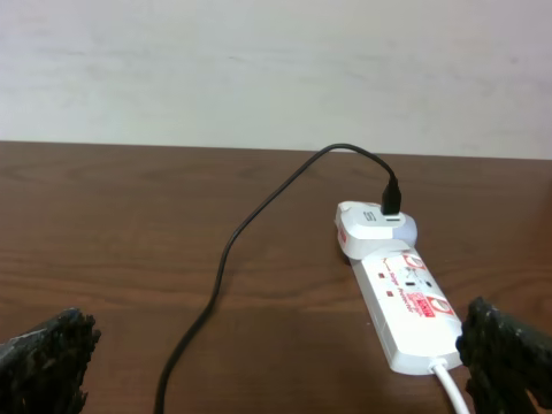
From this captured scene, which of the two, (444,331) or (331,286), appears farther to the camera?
(331,286)

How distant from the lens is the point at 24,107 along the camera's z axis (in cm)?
55.8

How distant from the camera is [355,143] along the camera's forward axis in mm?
629

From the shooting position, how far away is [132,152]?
58.3 centimetres

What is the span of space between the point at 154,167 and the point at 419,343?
421mm

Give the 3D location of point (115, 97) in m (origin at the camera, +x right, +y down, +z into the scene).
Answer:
(-0.245, -0.168, 0.560)

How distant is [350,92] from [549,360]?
559 millimetres

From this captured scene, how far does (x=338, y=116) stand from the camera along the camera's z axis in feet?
1.978

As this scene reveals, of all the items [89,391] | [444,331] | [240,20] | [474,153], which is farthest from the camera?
[474,153]

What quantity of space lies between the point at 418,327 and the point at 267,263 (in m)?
0.151

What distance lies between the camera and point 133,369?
0.264m

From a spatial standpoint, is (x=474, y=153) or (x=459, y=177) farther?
(x=474, y=153)

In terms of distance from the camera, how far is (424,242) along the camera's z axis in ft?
1.386

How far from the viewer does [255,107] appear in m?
0.585

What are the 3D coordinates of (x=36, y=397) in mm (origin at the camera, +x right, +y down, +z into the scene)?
(-47, 37, 72)

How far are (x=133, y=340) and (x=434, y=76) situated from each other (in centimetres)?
55.4

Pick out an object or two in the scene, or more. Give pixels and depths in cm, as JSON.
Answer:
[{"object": "strip", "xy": [403, 297], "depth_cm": 30.6}]

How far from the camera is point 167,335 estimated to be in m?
0.292
